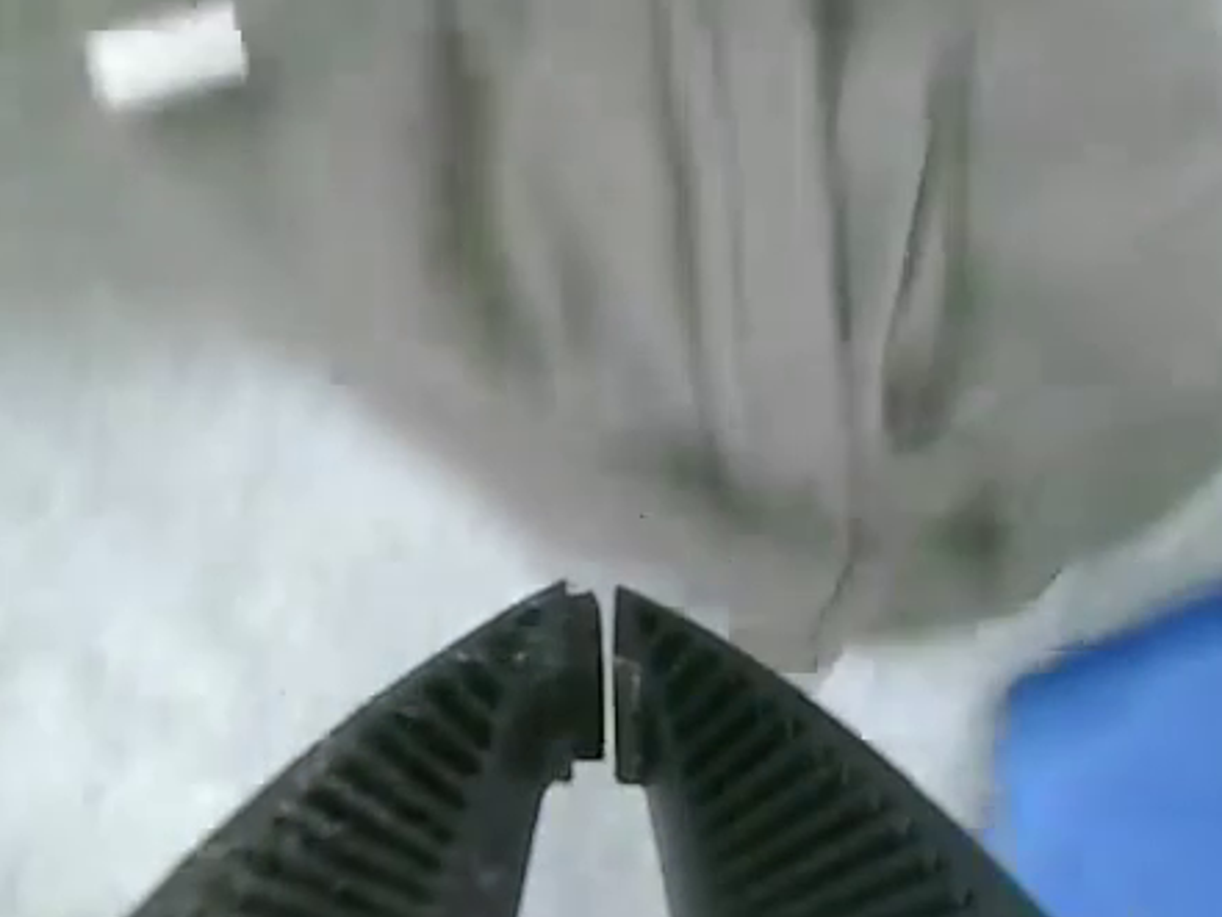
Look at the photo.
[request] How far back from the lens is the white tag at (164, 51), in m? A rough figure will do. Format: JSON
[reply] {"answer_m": 0.18}
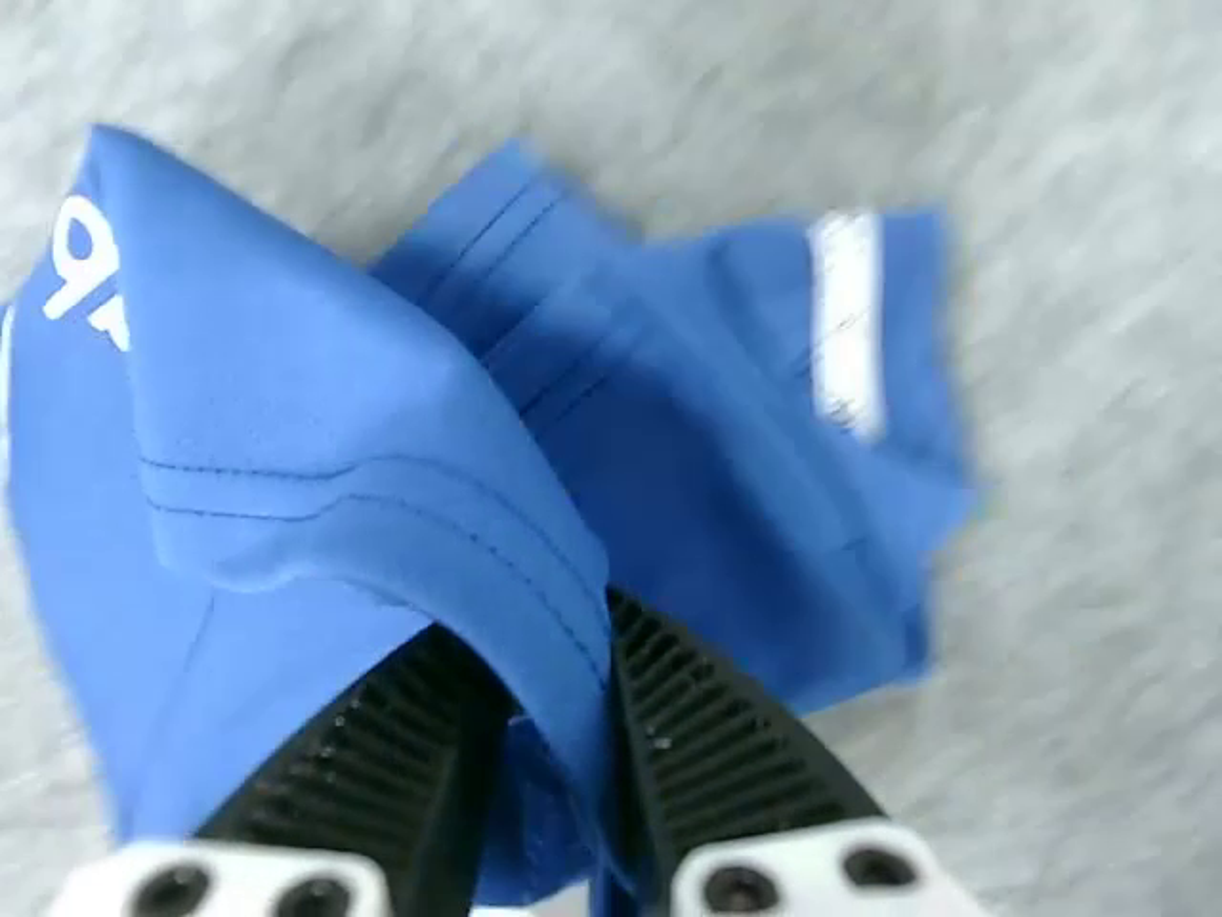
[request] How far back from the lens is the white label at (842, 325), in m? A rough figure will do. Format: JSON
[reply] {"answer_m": 0.17}
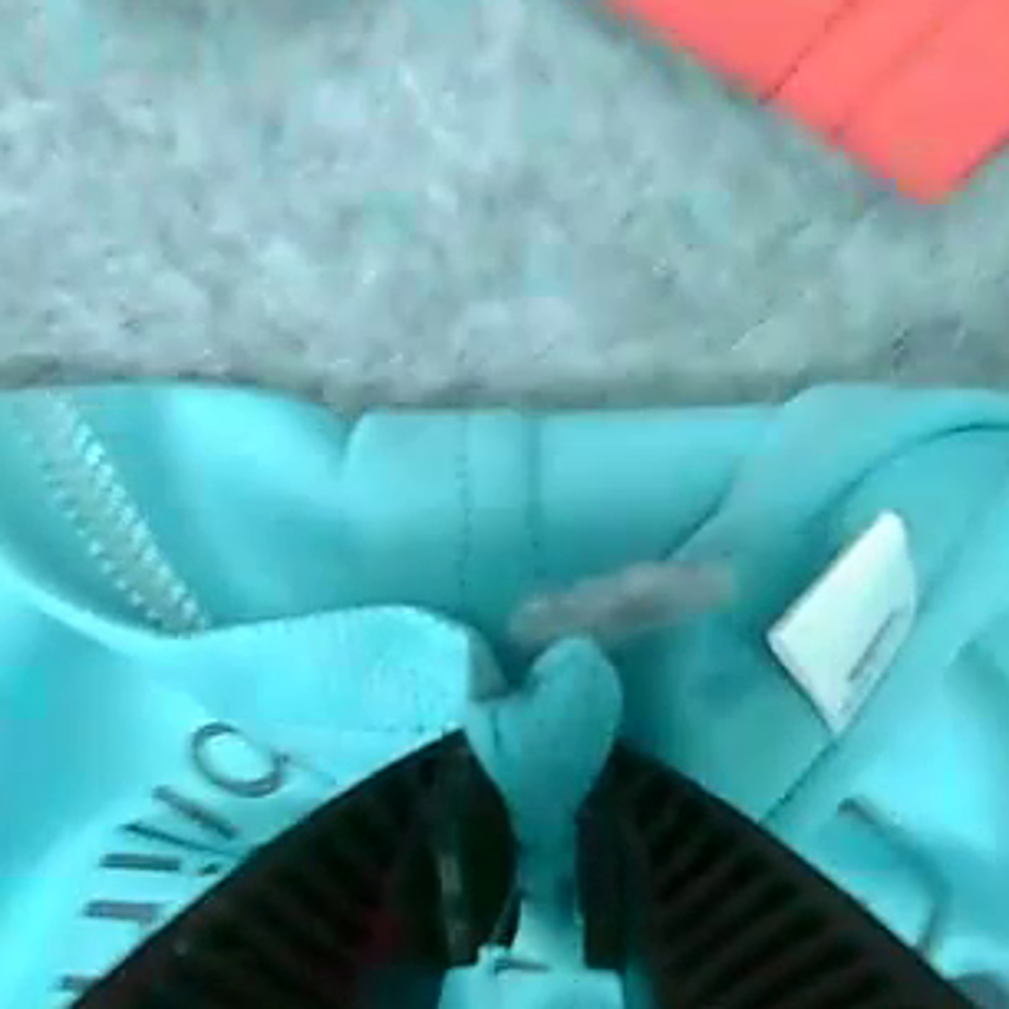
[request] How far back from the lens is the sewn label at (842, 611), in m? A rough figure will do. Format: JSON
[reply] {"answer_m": 0.14}
